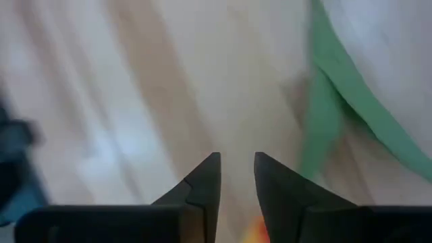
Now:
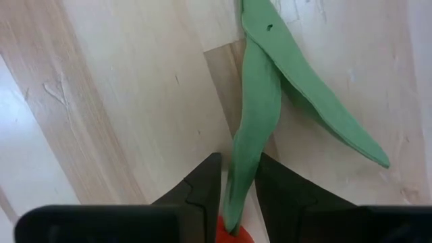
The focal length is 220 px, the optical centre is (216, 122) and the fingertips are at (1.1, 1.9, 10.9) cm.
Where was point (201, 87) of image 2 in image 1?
[277, 111]
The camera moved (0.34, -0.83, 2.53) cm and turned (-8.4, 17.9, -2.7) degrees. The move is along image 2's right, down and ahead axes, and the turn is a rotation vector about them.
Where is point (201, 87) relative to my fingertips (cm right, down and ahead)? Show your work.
In image 1: (277, 111)
Lens distortion: small
With the camera's turn undone = (277, 111) rotated by (8.4, -17.9, 2.7) degrees = (208, 80)
Shift in x = 208 - 201 = 7 px, too small to triangulate
Depth ≈ 9.8 cm
Right of the camera = (x - centre x) × depth / focal length = (201 - 216) × 9.8 / 220 = -0.7 cm
Down from the camera = (y - centre y) × depth / focal length = (87 - 122) × 9.8 / 220 = -1.6 cm
From the fingertips = (right, down, depth) - fingertips = (-0.7, -1.6, 9.8) - (1.1, 1.9, 10.9) = (-1.8, -3.5, -1.1) cm
Between the fingers? no
